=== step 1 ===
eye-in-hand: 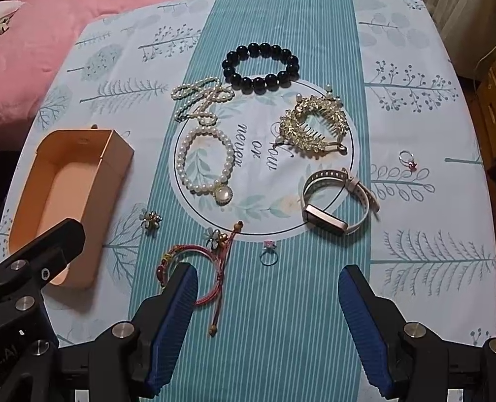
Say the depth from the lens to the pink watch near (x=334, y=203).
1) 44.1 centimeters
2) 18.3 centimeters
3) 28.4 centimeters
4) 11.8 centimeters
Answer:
3)
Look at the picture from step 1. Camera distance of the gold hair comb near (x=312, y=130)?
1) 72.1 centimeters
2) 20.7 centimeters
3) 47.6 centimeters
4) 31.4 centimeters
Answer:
4)
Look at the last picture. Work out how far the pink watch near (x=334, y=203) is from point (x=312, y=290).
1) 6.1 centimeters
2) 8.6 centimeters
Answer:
2)
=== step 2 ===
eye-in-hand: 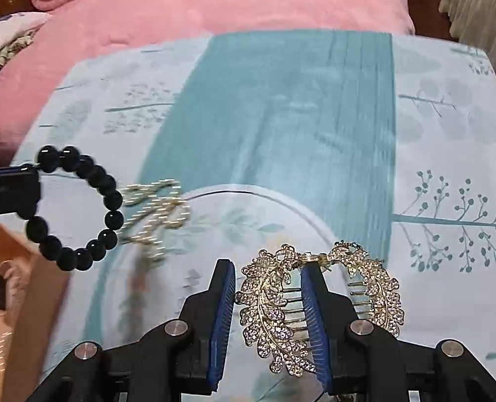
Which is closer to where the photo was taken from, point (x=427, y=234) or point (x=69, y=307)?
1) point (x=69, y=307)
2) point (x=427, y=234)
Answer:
2)
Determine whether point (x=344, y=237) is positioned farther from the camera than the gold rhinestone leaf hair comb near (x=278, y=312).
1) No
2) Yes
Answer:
2)
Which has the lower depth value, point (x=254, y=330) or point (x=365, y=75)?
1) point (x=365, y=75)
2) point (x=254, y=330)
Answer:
2)
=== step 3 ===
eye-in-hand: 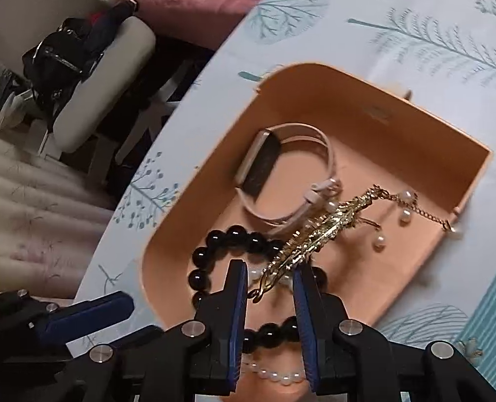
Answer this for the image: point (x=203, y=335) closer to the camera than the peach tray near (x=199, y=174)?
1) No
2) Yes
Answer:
2)
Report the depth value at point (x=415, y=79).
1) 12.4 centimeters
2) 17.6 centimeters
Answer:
2)
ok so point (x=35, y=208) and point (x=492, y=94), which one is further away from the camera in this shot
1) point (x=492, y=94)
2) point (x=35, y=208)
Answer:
2)
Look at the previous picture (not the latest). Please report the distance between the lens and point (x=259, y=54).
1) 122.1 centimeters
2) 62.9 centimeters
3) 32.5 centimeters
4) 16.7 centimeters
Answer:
3)
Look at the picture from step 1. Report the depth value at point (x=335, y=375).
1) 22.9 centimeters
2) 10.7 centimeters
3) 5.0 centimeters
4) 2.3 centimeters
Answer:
1)
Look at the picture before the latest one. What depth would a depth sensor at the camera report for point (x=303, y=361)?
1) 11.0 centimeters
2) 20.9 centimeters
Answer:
1)
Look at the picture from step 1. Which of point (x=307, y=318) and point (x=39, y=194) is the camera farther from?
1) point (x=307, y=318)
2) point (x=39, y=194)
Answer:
2)
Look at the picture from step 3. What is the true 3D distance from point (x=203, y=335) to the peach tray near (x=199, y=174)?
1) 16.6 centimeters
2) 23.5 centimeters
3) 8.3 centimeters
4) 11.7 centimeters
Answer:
4)
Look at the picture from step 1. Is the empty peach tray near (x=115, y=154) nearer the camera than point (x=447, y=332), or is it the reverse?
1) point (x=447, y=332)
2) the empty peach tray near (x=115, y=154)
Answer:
1)
